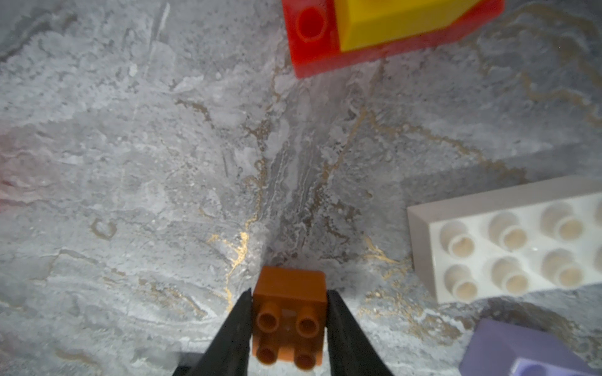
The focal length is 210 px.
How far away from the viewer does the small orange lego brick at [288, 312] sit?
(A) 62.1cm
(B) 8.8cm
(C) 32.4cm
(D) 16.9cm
B
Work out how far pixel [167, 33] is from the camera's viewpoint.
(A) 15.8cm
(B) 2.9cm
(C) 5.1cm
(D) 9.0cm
D
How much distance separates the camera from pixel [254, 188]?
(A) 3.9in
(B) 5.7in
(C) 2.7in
A
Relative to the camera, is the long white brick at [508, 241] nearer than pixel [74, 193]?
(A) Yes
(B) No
A
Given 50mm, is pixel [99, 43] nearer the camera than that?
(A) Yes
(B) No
B
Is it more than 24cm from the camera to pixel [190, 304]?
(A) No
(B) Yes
A
